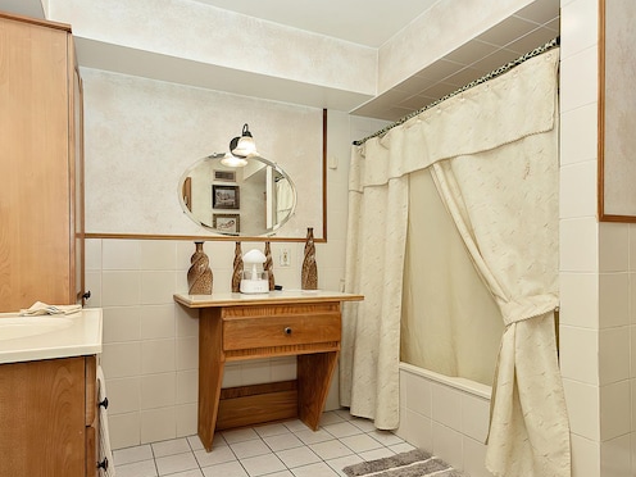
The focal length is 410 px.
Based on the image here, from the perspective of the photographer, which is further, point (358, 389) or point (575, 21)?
point (358, 389)

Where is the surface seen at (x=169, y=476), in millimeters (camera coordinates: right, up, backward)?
(-734, -1176, -1944)

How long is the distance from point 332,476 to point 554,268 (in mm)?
1390

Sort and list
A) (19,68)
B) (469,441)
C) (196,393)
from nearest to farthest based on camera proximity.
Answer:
(19,68) → (469,441) → (196,393)

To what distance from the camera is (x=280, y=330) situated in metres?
2.15

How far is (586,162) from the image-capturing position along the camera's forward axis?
1.58 m

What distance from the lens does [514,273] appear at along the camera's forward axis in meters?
1.87

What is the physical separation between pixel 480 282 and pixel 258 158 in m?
1.53

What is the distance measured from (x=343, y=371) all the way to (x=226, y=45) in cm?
219

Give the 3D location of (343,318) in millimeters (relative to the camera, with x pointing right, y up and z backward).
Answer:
(170, -571, -2918)

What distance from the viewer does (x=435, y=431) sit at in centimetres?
223

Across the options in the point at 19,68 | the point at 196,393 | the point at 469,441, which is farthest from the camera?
the point at 196,393

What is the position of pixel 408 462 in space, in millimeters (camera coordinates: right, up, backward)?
(465, -1167, -2145)

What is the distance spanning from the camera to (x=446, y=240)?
7.56ft

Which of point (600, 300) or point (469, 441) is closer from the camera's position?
point (600, 300)

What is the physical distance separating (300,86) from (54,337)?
2.02 meters

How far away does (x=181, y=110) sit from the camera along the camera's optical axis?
8.12 feet

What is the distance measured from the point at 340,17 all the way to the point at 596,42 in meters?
1.29

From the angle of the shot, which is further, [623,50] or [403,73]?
[403,73]

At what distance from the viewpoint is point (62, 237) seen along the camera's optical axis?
1.58 meters

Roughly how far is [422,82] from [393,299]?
1305mm

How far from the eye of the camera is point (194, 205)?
2.50 metres

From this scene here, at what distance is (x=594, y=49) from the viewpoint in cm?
157
